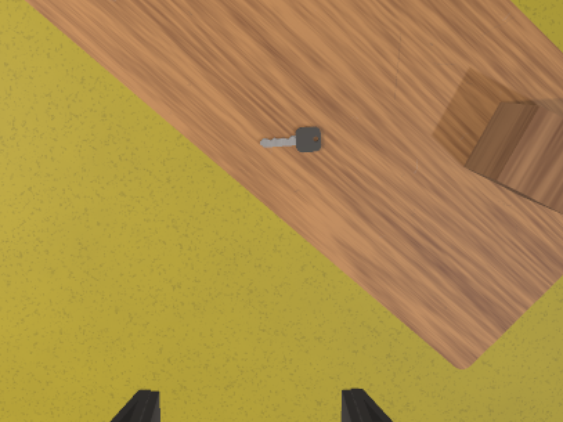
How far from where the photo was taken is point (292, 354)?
44.4cm

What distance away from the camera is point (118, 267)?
0.417m

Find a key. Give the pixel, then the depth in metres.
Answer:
(298,140), 0.398 metres

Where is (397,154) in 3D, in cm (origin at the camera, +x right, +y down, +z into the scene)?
(8.8, -4.4, 40.9)

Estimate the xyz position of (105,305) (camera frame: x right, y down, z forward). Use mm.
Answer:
(-141, 75, 424)

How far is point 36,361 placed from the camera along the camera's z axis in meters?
0.432

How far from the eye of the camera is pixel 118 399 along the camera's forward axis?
444 millimetres

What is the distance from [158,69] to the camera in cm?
38.1

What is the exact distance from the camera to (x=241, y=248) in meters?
0.419

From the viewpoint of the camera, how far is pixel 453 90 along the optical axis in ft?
1.310

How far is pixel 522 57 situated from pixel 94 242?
353 millimetres

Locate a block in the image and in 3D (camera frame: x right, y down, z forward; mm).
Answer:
(537, 155), at (169, -37, 359)

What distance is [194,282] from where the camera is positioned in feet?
1.390
